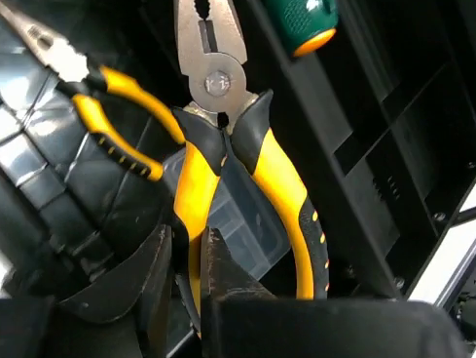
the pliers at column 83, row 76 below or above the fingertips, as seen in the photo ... Above
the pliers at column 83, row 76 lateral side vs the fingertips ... Left
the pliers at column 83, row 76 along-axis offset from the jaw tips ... 0.15 metres
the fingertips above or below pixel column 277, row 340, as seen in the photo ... Above
